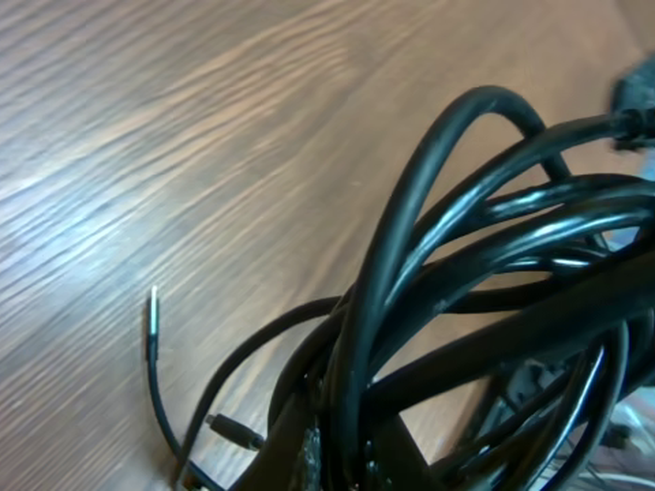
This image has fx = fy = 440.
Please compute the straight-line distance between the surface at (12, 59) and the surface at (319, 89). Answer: 208 mm
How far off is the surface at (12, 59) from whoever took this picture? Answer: 269 mm
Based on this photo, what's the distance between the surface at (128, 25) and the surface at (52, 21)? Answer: 44 mm
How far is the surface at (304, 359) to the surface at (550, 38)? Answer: 624 mm
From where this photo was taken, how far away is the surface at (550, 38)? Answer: 560 mm
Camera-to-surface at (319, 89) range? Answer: 372 mm
